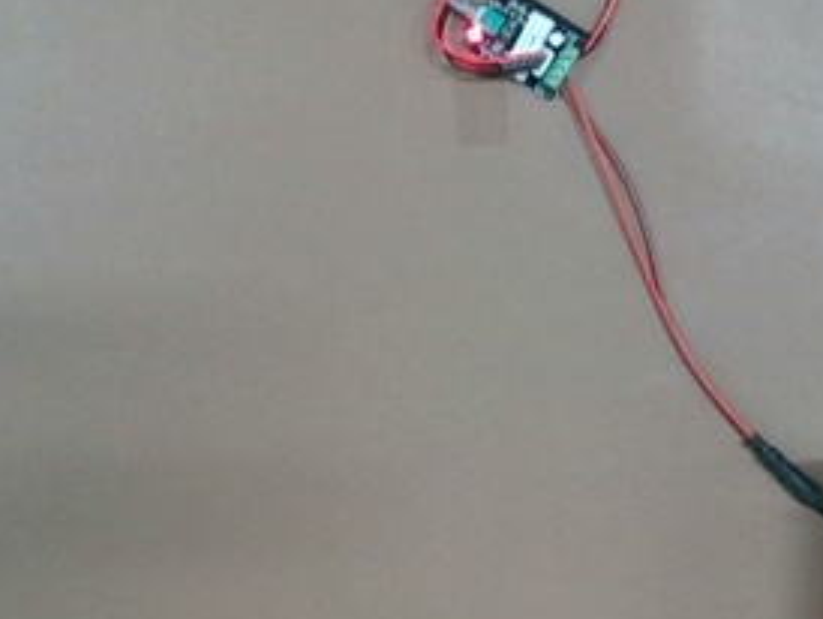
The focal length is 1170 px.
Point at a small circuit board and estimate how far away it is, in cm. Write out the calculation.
Pixel: (524, 31)
Opposite edges: (482, 9), (569, 67)
Size in the image = sqrt((569 - 482)**2 + (67 - 9)**2) = 105 px
True size ~ 4.8 cm
Distance = focal length * true size / size in the image = 1170 * 4.8 / 105 = 53.5 cm
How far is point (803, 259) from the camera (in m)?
0.55
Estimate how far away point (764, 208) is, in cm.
55.1
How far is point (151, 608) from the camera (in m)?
0.57
